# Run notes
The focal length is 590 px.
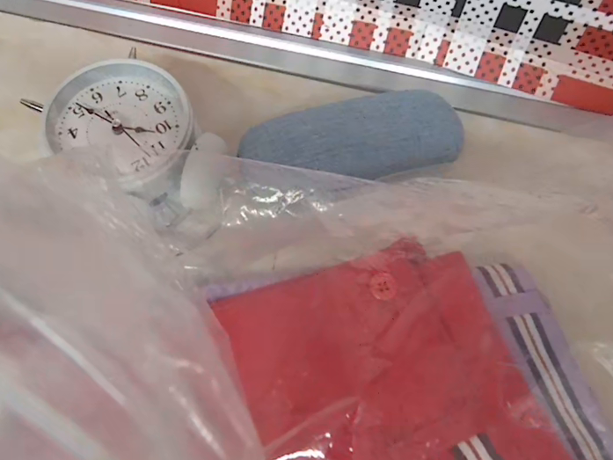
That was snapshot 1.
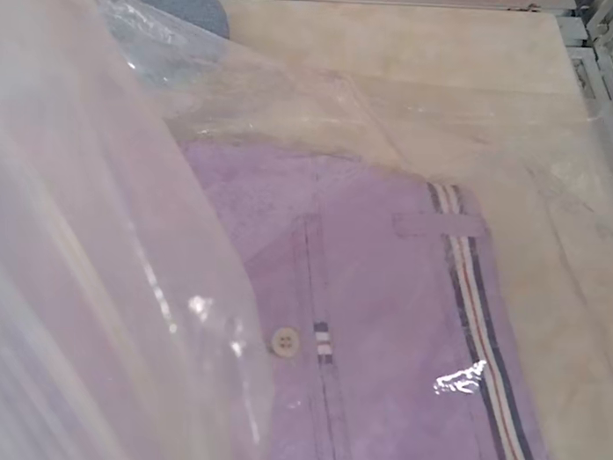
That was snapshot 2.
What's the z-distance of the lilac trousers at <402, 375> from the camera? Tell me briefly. Around 13.0 inches.
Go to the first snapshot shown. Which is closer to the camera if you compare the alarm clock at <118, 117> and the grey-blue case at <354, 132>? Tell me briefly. Looks like the alarm clock.
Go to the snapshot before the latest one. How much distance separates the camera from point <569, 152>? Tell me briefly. Maybe 20.1 inches.
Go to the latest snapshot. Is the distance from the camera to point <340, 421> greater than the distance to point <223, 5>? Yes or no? No.
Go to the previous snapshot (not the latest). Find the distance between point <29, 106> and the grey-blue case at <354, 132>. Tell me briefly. About 10.4 inches, straight-line.
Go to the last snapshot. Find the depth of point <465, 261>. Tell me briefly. Somewhere near 14.9 inches.
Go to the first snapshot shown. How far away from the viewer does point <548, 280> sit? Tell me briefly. Roughly 17.2 inches from the viewpoint.
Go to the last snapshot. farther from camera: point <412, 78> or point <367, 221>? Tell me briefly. My answer is point <412, 78>.
